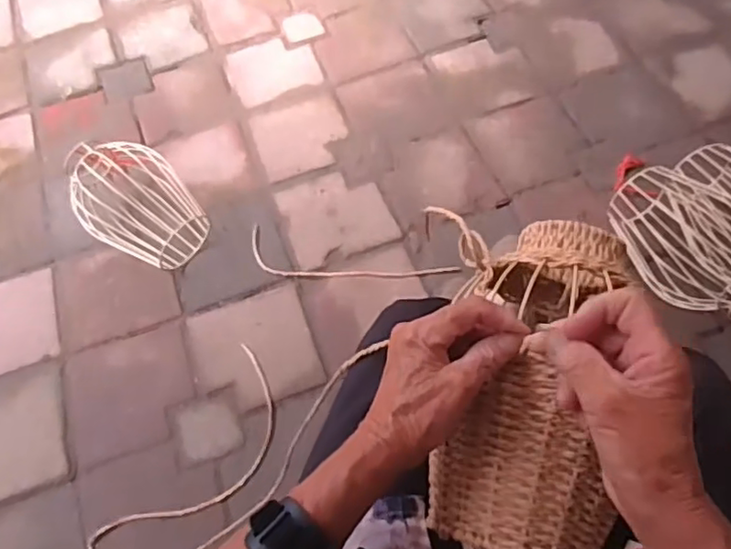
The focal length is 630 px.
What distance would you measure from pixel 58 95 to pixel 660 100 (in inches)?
50.43

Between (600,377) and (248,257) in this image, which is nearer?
(600,377)

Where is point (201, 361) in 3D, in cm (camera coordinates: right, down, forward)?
(-26.7, 14.1, 103.1)

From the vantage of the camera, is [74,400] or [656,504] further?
[74,400]

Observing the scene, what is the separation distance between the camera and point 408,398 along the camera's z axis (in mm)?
390

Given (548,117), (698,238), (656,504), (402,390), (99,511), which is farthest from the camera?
(548,117)

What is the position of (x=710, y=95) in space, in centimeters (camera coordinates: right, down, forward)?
(70.0, -36.4, 128.3)

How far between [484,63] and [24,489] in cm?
115.5

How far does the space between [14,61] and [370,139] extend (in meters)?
0.882

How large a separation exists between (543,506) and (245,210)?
883 mm

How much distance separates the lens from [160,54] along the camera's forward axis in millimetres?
1442

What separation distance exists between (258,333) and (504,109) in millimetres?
668

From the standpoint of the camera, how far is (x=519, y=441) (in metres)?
0.422

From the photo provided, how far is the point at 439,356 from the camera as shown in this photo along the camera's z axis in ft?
1.335

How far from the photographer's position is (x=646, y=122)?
1.258 m

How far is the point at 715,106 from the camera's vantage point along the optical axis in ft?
4.152

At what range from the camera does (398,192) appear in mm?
1196

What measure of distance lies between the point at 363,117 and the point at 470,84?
234 mm

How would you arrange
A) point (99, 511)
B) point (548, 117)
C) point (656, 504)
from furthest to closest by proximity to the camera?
point (548, 117), point (99, 511), point (656, 504)

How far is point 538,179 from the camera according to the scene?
3.894 ft

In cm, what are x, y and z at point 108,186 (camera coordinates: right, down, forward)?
(-43.7, -14.9, 107.8)

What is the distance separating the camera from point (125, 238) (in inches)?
42.86

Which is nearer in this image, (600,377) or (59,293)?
(600,377)
